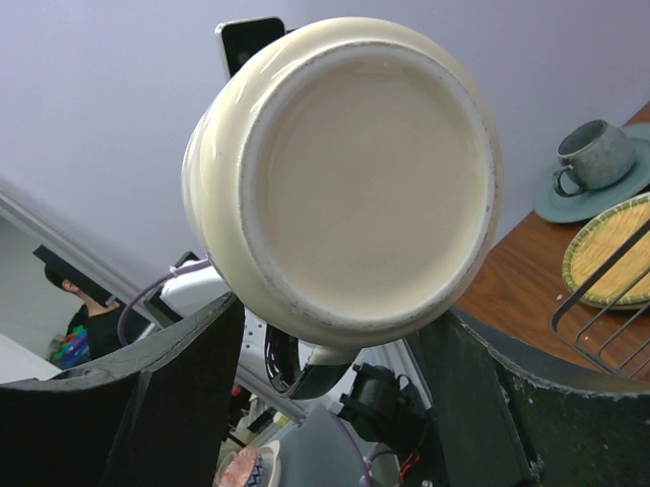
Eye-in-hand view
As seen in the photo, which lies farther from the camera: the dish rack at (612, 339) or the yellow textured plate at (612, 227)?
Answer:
The yellow textured plate is deeper.
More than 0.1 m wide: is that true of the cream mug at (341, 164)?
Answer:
no
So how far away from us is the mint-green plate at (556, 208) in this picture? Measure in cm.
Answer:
69.5 cm or so.
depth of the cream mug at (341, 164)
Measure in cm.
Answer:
I'd estimate 9.5 cm.
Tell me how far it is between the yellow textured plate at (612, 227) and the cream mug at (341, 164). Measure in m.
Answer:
Somewhere around 0.603 m.
